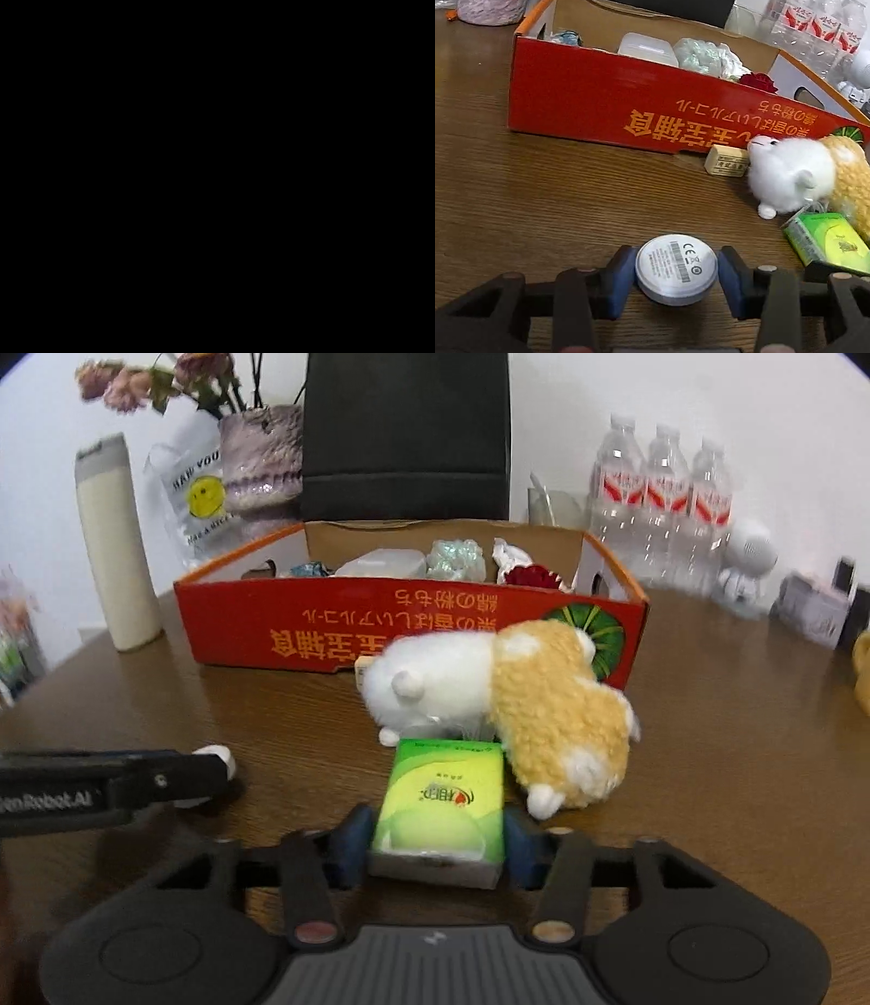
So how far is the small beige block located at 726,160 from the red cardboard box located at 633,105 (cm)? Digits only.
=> 8.2
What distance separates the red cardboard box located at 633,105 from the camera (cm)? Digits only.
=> 23.4
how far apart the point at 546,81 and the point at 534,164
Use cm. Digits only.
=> 5.5
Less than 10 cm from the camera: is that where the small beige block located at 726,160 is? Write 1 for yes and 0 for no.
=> 0
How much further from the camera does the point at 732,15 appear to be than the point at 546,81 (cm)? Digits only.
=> 31.8
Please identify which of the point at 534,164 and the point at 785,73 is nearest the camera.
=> point at 534,164
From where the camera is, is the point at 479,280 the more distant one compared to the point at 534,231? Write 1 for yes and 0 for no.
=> 0
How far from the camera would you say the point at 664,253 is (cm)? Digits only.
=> 14.5
